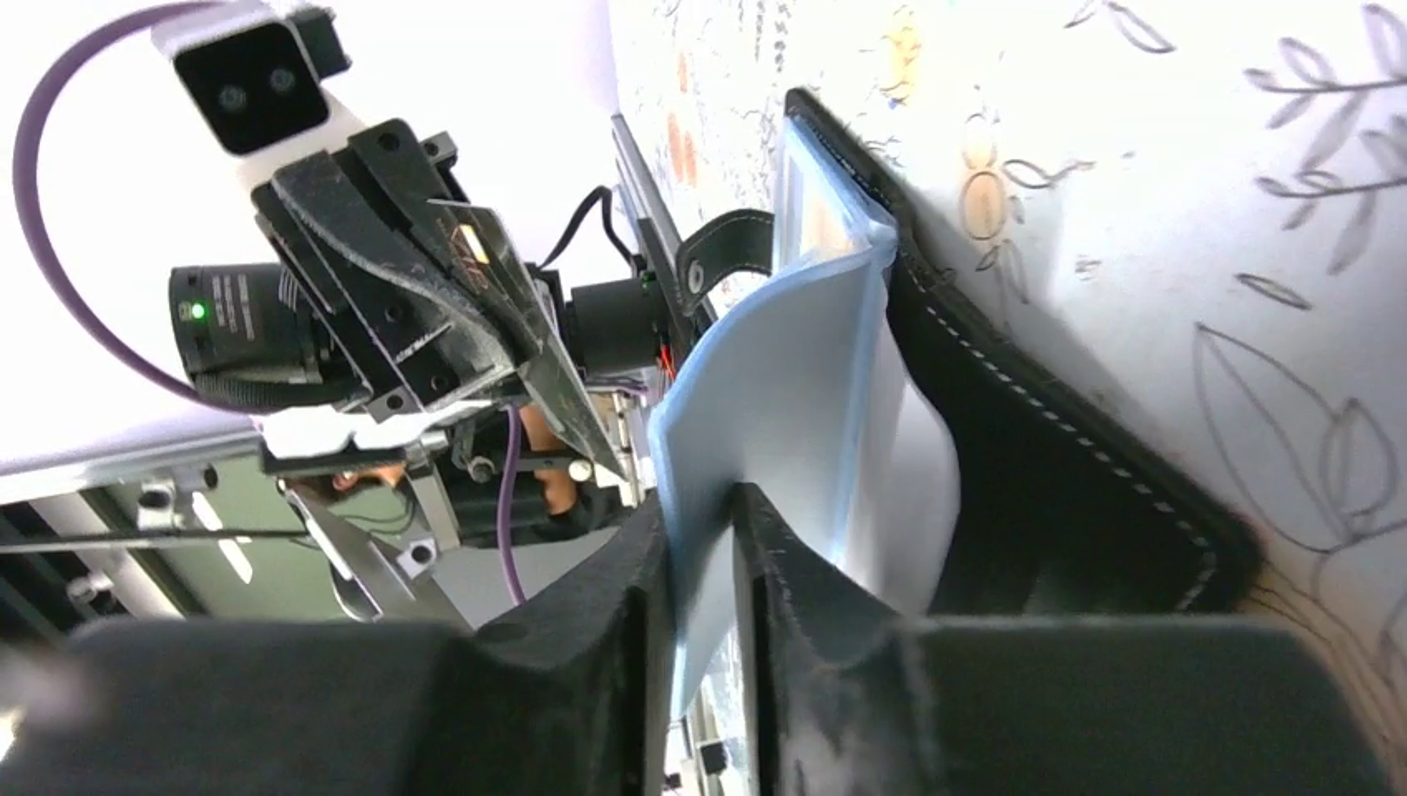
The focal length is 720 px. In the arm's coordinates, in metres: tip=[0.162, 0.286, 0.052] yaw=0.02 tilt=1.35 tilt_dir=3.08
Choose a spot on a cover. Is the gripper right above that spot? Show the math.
Cover: pixel (1062, 450)
Where the gripper would land: (833, 470)
Offset right in the image ≈ 0.038 m
Offset up in the image ≈ 0.044 m
Image right, in the arm's axes = (cos(yaw), sin(yaw)) = (cos(0.02), sin(0.02)) = (1.000, 0.020)
Image up, in the arm's axes = (-sin(yaw), cos(yaw)) = (-0.020, 1.000)
Move = offset right · image right + offset up · image up = 0.038 · (1.000, 0.020) + 0.044 · (-0.020, 1.000) = (0.037, 0.045) m
New position = tip + move = (0.162, 0.286) + (0.037, 0.045) = (0.199, 0.331) m
Distance to move = √(0.037² + 0.045²) = 0.058 m
Lined up (within 0.02 m)? 0.058 ≥ 0.02, so no
